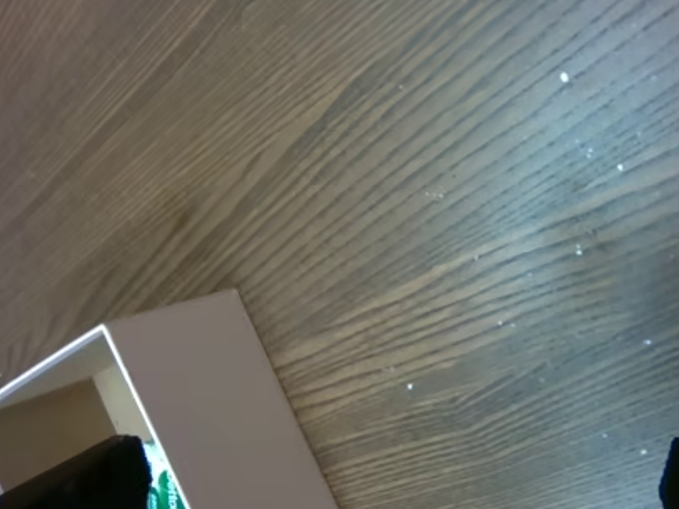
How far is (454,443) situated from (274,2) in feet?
0.95

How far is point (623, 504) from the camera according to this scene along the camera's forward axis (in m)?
0.27

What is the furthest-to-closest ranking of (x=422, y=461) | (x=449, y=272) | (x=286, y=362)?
(x=286, y=362) → (x=422, y=461) → (x=449, y=272)

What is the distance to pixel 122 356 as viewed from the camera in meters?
0.30

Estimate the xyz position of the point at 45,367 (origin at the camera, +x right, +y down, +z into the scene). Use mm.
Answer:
(-178, 70, 348)

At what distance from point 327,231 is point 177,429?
0.14m

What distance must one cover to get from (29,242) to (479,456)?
0.42 m

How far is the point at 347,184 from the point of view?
0.33 metres

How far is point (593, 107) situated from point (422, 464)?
0.23m

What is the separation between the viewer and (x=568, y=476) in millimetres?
283

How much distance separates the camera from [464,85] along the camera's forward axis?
0.29 meters

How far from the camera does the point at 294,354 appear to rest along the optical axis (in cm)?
36.8

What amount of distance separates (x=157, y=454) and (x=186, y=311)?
8.8 cm

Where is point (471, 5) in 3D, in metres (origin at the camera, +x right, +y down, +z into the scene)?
(0.070, -0.130, 0.281)

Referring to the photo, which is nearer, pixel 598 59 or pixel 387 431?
pixel 598 59

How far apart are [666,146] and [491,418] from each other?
0.563ft

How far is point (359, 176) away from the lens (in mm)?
326

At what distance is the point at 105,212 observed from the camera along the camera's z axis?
44.3 cm

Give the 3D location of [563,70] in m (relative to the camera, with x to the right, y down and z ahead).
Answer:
(0.112, -0.092, 0.261)

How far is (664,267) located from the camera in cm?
24.7

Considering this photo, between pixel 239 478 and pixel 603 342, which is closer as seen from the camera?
pixel 603 342

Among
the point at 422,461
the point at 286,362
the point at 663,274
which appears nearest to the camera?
the point at 663,274

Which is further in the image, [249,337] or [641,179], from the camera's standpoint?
[249,337]
